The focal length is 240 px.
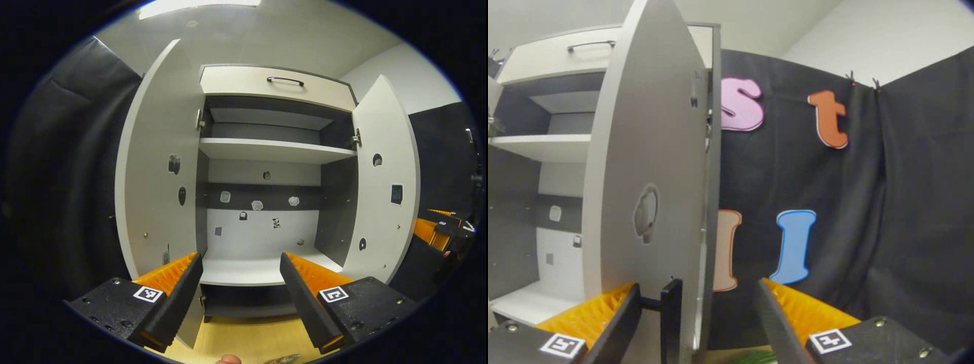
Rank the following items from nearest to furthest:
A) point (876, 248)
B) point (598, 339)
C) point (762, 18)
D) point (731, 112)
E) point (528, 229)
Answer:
point (598, 339)
point (528, 229)
point (731, 112)
point (876, 248)
point (762, 18)

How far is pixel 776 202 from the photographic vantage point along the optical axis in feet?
2.705

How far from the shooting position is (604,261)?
0.377ft

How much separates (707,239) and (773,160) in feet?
1.663

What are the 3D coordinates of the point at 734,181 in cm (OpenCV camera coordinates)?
(1.4, -0.3, 79.1)

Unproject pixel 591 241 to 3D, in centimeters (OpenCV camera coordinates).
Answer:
(-7.7, 3.8, 11.2)

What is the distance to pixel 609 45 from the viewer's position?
0.355 m

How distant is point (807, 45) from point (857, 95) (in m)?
0.708

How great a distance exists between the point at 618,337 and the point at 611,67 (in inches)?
7.36

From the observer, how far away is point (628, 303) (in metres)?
0.110

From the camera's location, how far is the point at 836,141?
0.843 metres

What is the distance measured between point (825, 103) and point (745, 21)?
2.959 feet

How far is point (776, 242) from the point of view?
845 millimetres

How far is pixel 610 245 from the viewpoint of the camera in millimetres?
123

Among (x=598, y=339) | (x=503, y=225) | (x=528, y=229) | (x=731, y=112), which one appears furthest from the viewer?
(x=731, y=112)

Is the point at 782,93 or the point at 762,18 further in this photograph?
the point at 762,18

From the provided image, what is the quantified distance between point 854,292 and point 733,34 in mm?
1851

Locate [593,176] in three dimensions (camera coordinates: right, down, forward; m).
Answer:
(-0.078, -0.004, 0.118)

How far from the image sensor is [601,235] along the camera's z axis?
115 millimetres

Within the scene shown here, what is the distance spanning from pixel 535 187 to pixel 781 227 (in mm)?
836

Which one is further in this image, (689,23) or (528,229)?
(528,229)

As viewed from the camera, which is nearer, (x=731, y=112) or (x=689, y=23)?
(x=689, y=23)

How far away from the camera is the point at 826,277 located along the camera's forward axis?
0.886 meters
